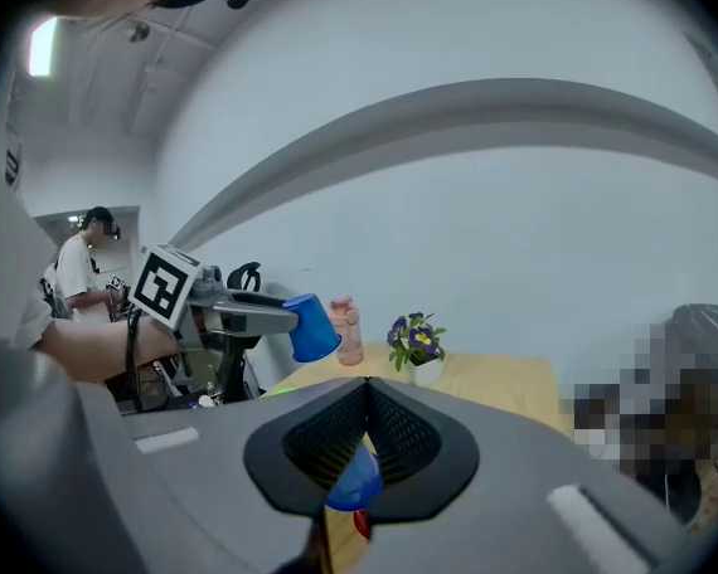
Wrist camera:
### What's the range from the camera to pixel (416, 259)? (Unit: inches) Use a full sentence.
The distance between the lens and pixel (416, 259) is 26 in.

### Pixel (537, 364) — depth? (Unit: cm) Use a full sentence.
The z-distance from the camera to pixel (537, 364) is 31 cm.

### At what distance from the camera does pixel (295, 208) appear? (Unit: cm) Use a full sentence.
The z-distance from the camera to pixel (295, 208) is 84 cm.

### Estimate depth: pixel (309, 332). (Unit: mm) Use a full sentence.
The camera is separated from pixel (309, 332) by 221 mm.

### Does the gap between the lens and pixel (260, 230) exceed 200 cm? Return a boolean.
False

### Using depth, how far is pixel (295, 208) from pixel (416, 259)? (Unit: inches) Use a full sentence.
The 3D distance between pixel (295, 208) and pixel (416, 259) comes to 24 in.

